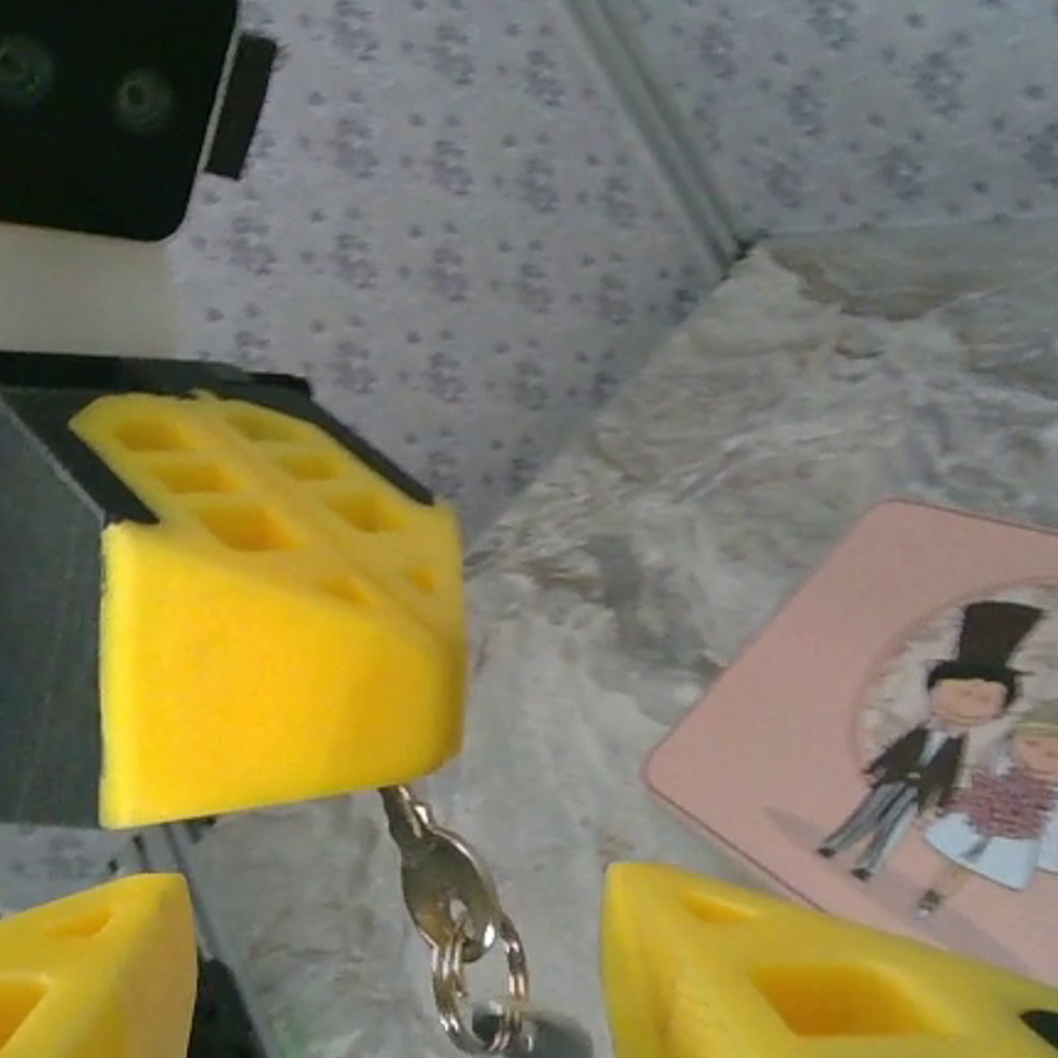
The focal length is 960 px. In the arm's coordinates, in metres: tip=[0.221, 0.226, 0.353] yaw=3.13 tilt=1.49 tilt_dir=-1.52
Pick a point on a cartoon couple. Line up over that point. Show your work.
Cartoon couple: pixel (923, 759)
Where the gripper would land: below the image
Offset right in the image ~ 0.057 m
Offset up in the image ~ 0.192 m
Image right, in the arm's axes = (cos(yaw), sin(yaw)) = (cos(3.13), sin(3.13)) = (-1.000, 0.012)
Image up, in the arm's axes = (-sin(yaw), cos(yaw)) = (-0.012, -1.000)
Move = offset right * image right + offset up * image up = 0.057 * (-1.000, 0.012) + 0.192 * (-0.012, -1.000) = (-0.059, -0.191) m
Goal = tip + move = (0.221, 0.226) + (-0.059, -0.191) = (0.162, 0.035) m
Length of the move = sqrt((-0.059)**2 + (-0.191)**2) = 0.200 m
Lined up before the move (within 0.02 m)? 0.200 >= 0.02, so no
